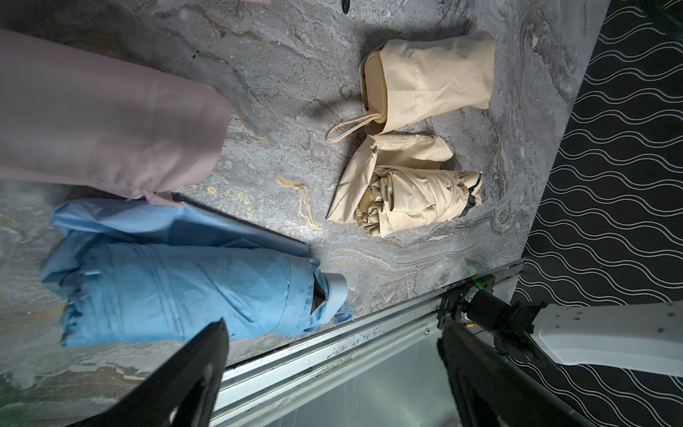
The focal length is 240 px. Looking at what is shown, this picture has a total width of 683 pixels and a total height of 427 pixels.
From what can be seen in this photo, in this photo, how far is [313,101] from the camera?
0.200 m

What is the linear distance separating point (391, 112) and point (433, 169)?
0.417 ft

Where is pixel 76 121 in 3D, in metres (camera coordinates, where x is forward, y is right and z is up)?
(0.096, -0.105, 0.030)

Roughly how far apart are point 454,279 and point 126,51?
50.9cm

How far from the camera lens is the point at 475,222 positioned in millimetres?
432

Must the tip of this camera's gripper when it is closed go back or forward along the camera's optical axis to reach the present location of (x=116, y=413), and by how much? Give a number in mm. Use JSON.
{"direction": "back", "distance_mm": 38}

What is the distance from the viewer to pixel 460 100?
0.234m

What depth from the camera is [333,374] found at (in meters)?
0.312

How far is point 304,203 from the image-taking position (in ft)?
0.727

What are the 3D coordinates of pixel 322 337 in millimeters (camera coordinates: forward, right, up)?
(286, -17, -152)

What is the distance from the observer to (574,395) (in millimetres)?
575

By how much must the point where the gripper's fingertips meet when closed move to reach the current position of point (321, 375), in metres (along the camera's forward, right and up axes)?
(0.206, -0.018, -0.155)

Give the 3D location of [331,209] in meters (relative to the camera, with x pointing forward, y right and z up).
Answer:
(0.238, -0.005, -0.007)

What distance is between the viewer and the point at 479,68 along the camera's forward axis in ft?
0.771

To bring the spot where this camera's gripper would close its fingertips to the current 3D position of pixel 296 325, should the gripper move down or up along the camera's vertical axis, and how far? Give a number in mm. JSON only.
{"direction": "down", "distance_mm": 42}

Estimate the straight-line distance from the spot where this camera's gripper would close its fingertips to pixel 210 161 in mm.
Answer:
100

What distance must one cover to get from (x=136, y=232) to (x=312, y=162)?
132 millimetres

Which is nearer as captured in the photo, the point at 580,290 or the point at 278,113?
the point at 278,113

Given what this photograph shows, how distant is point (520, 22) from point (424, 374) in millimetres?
588

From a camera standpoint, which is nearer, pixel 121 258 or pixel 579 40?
pixel 121 258

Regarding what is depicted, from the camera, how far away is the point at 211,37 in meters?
0.151

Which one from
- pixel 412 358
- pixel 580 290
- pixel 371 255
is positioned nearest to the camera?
pixel 371 255

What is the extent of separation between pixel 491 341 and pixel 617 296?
1.025ft

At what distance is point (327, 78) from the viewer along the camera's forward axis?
0.661 ft

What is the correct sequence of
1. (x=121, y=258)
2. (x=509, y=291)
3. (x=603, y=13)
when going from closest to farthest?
1. (x=121, y=258)
2. (x=603, y=13)
3. (x=509, y=291)

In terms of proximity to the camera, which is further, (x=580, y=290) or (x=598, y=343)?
(x=580, y=290)

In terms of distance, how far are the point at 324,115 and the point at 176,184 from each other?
5.05 inches
